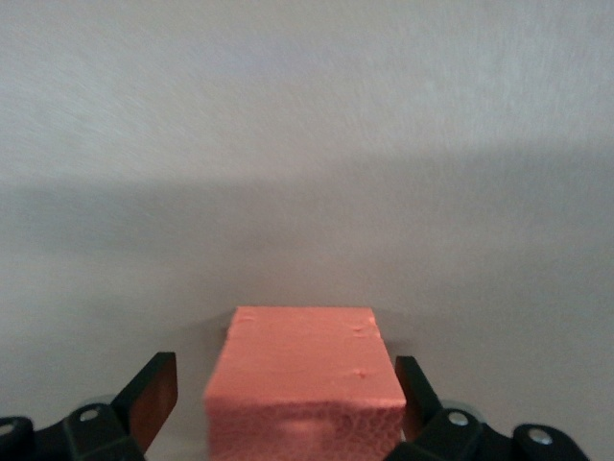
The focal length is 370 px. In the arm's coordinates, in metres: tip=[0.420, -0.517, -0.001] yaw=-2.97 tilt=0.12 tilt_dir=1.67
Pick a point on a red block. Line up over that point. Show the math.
Red block: pixel (305, 379)
Where the gripper would land: (287, 364)
Error right in the image ≈ 0.010 m
Error up in the image ≈ 0.025 m, after correcting for the viewing angle (in raw pixels, the point is below the landing spot)
Image right, in the arm's axes = (cos(yaw), sin(yaw)) = (cos(-2.97), sin(-2.97)) = (-0.985, -0.171)
Image up, in the arm's axes = (-sin(yaw), cos(yaw)) = (0.171, -0.985)
Move = error right × image right + error up × image up = 0.010 × (-0.985, -0.171) + 0.025 × (0.171, -0.985) = (-0.006, -0.026) m
Target = tip + move = (0.420, -0.517) + (-0.006, -0.026) = (0.414, -0.543) m
Length of the move = √((-0.006)² + (-0.026)²) = 0.027 m
Lined up before the move (within 0.02 m)? 0.027 ≥ 0.02, so no
